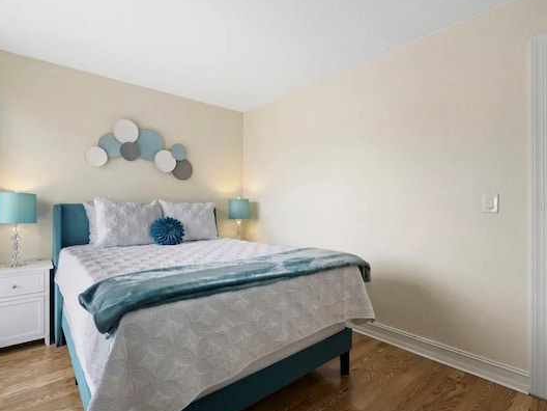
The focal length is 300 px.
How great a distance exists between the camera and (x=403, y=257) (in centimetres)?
254

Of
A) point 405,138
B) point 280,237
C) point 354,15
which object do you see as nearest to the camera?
point 354,15

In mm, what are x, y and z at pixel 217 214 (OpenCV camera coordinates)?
(-771, 119, 3954)

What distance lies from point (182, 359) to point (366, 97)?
2.59 meters

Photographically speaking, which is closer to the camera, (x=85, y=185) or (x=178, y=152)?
(x=85, y=185)

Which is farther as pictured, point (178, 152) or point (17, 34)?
point (178, 152)

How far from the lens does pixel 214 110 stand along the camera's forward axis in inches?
155

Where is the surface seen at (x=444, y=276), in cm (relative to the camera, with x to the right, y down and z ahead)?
(128, 53, 230)

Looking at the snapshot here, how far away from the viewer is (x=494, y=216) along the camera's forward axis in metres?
2.08

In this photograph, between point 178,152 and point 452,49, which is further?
point 178,152

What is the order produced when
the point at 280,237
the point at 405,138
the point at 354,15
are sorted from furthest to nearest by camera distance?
1. the point at 280,237
2. the point at 405,138
3. the point at 354,15

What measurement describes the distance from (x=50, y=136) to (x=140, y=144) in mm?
828

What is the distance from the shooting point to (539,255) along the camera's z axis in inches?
74.3

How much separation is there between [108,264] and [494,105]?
109 inches

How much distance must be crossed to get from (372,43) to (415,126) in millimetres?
771

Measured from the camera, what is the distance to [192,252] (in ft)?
7.70

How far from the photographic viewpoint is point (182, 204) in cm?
320

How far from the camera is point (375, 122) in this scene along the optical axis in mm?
2720

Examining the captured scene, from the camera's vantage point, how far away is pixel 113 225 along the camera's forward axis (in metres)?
2.60

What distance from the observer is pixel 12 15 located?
1994mm

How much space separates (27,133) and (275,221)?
8.75 feet

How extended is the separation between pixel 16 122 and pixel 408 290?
3685 mm

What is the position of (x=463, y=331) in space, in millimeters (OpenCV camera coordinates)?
(1354, 902, 2206)
